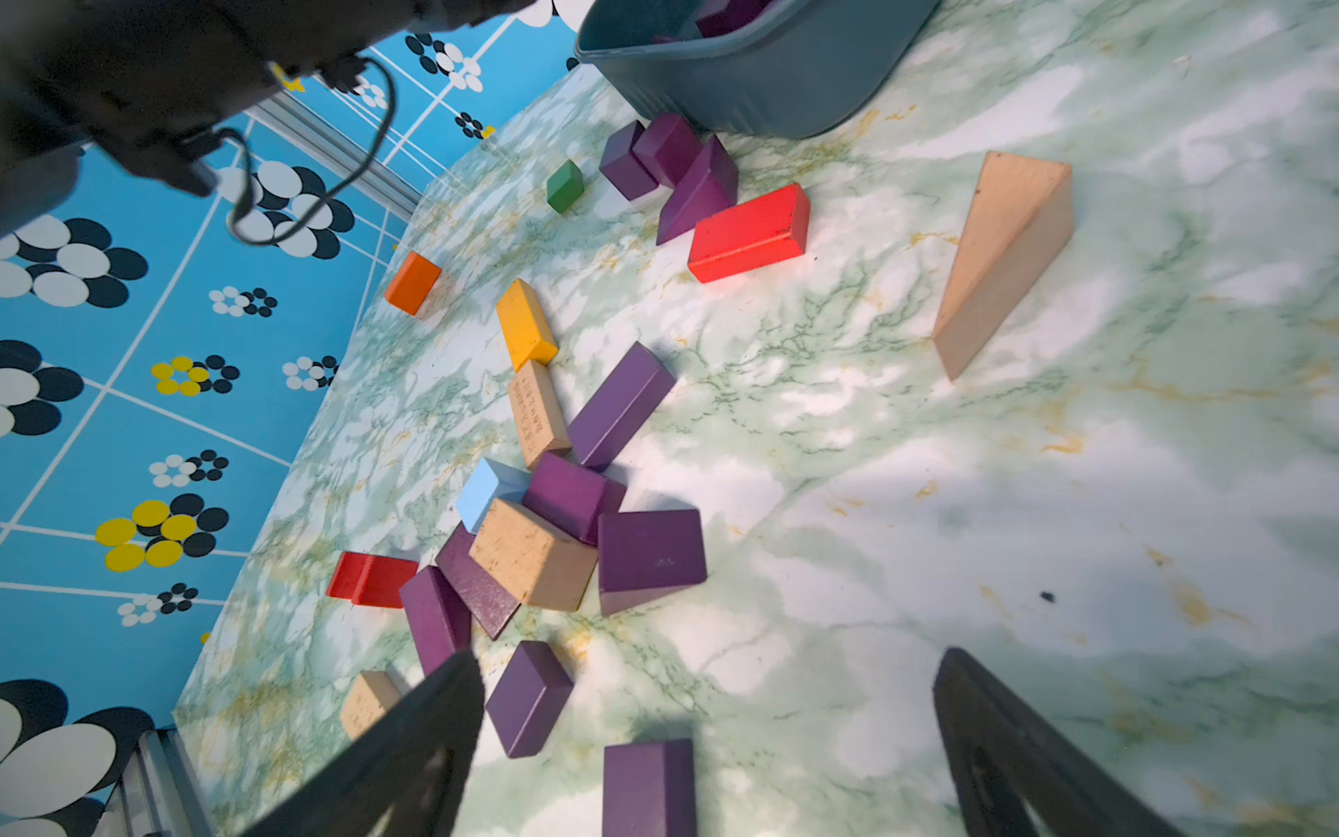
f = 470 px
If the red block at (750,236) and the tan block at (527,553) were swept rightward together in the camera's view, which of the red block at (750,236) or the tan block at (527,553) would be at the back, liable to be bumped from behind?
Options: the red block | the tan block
the tan block
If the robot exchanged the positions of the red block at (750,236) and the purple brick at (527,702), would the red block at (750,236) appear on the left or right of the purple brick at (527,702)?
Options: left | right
left
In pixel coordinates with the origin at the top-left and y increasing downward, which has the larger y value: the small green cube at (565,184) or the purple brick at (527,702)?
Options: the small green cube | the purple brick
the purple brick
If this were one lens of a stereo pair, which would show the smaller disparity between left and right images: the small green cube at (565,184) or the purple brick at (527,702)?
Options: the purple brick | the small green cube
the small green cube
